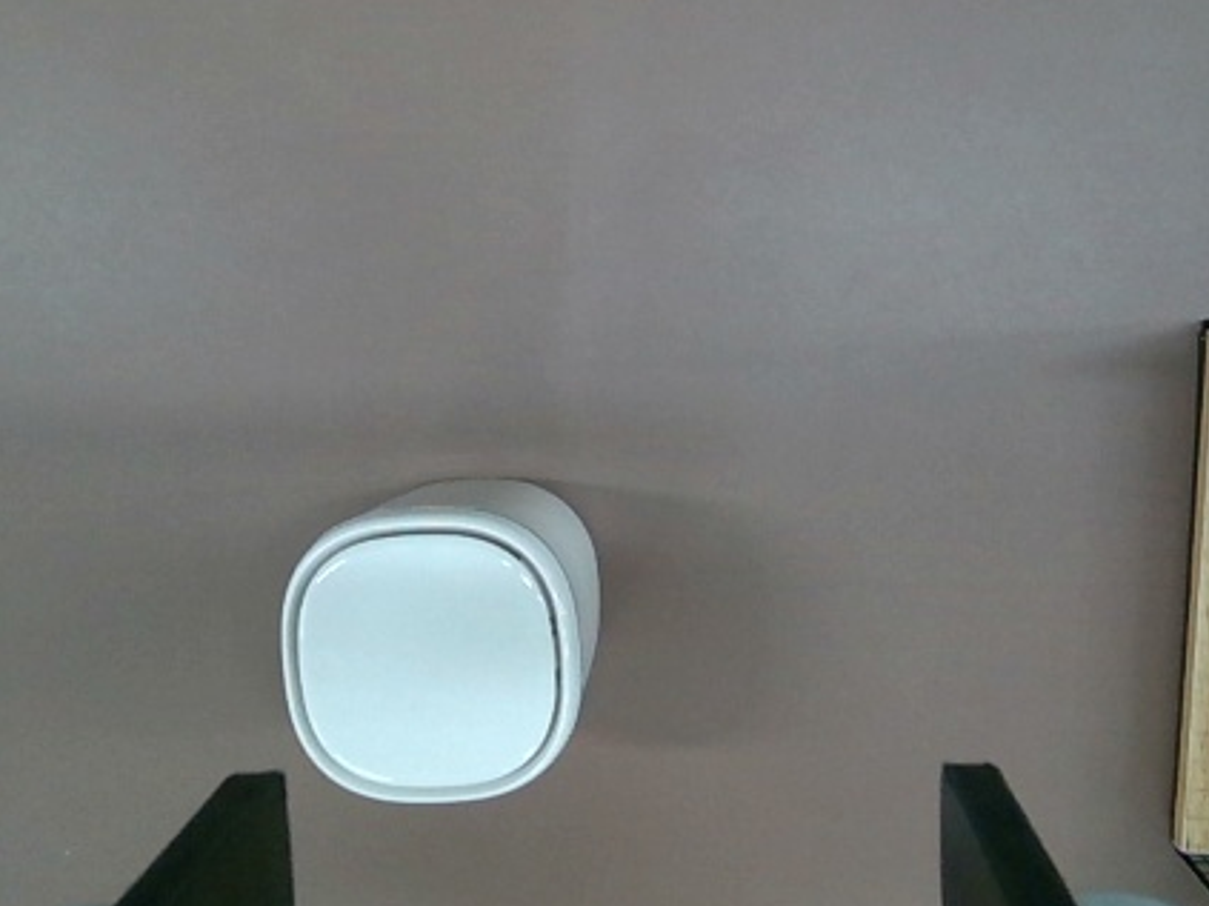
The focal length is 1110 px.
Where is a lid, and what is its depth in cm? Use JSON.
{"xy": [427, 653], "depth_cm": 48.3}
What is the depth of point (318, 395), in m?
0.618
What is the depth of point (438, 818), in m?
0.634
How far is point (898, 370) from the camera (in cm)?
60.6
